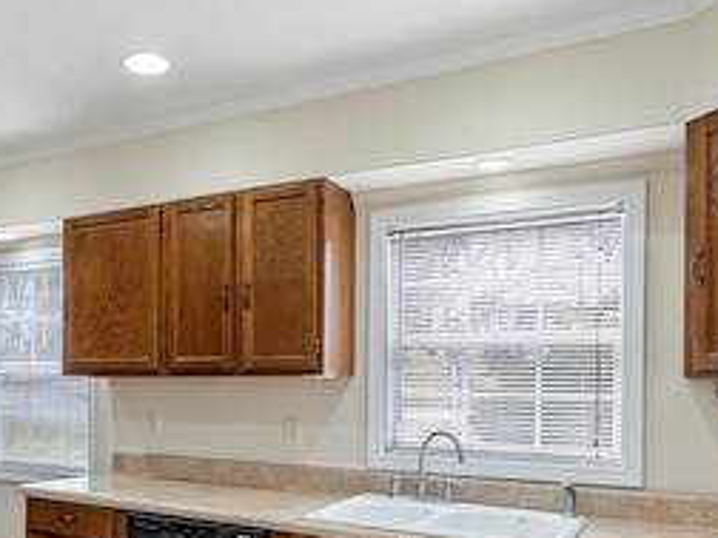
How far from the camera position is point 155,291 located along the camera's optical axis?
3.35 metres

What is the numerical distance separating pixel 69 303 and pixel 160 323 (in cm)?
57

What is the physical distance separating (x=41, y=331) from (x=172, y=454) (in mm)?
1242

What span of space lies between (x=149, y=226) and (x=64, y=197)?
69cm

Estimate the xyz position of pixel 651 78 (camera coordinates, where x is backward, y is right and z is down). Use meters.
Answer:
(-2.70, 0.92, -0.59)

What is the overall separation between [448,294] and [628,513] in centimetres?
108

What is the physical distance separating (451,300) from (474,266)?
17cm

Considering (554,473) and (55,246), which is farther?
(55,246)

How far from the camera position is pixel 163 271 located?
11.0 feet

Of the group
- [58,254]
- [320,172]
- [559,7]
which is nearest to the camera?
[559,7]

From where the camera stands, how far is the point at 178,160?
3.51 metres

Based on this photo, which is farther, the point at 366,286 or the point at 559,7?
the point at 366,286

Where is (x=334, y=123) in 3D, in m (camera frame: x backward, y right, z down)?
(-3.19, -0.13, -0.57)

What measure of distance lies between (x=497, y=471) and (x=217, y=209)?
63.0 inches

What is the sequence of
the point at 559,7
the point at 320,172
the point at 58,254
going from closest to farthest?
the point at 559,7
the point at 320,172
the point at 58,254

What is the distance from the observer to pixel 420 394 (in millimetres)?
3211

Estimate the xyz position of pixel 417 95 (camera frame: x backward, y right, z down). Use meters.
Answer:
(-3.05, 0.20, -0.64)

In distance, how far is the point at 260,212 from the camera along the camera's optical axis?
3203mm

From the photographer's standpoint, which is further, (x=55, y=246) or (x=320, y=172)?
(x=55, y=246)

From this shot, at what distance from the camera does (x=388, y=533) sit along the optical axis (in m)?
2.41

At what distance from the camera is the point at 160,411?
146 inches

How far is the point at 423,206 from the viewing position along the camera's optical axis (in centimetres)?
328

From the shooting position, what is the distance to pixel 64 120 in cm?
358
